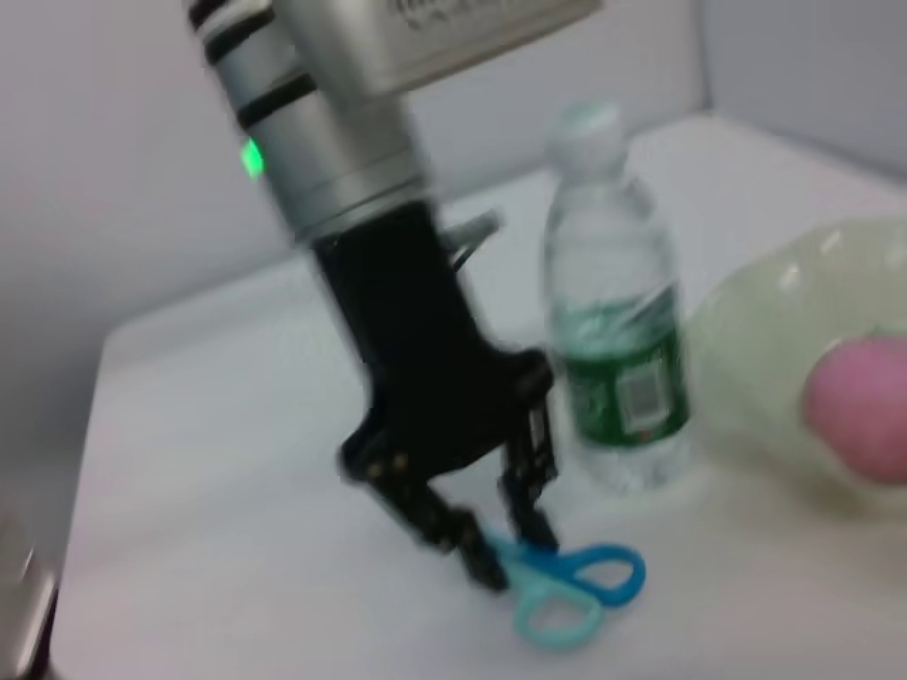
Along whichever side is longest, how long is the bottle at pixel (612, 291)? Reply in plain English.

Estimated 19 cm.

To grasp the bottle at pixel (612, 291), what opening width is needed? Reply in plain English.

6 cm or so.

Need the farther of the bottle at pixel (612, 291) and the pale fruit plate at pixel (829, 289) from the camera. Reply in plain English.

The pale fruit plate.

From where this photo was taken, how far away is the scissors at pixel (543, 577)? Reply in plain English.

The scissors at pixel (543, 577) sits about 38 cm away.

